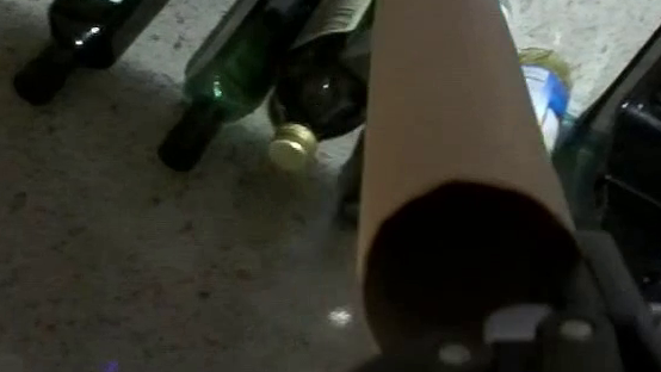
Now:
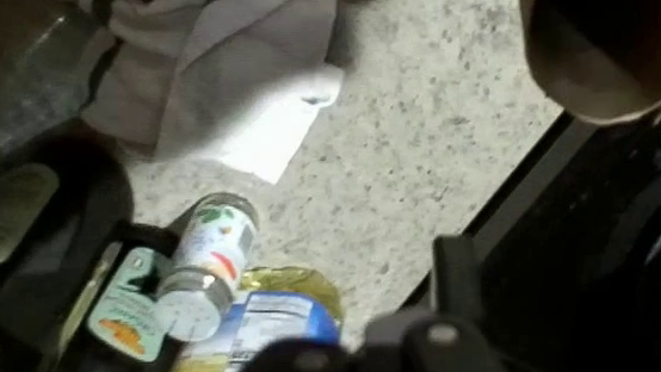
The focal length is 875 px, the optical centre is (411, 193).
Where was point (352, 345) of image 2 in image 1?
[576, 111]
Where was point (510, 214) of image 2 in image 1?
out of view
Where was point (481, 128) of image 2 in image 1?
out of view
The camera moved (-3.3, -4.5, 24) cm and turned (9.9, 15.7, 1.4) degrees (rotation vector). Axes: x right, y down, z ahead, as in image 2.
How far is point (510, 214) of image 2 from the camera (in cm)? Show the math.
Same point in image 1: out of view, so can't triangulate
Depth ≈ 55.2 cm
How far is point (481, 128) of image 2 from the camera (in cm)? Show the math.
Same point in image 1: out of view, so can't triangulate
Depth ≈ 55.2 cm
